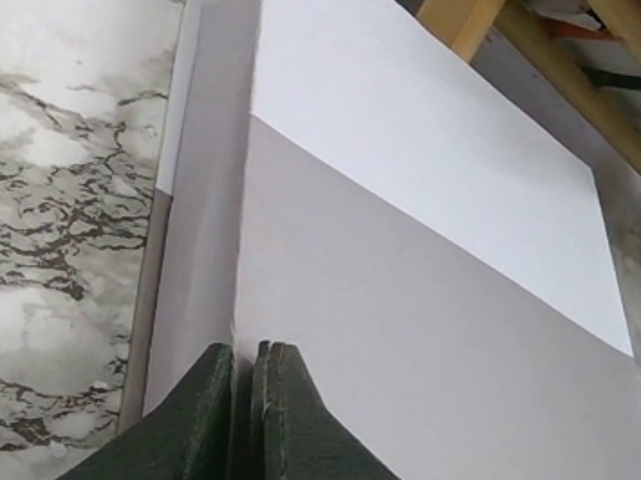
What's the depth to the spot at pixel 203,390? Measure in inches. Approximately 4.5in.
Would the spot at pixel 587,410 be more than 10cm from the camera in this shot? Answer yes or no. Yes.
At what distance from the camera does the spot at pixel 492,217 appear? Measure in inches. Approximately 9.5in.
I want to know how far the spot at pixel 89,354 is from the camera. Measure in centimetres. Approximately 16.6cm.
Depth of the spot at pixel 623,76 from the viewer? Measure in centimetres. Approximately 37.2cm.
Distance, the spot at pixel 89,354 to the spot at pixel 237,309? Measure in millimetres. Approximately 38mm.
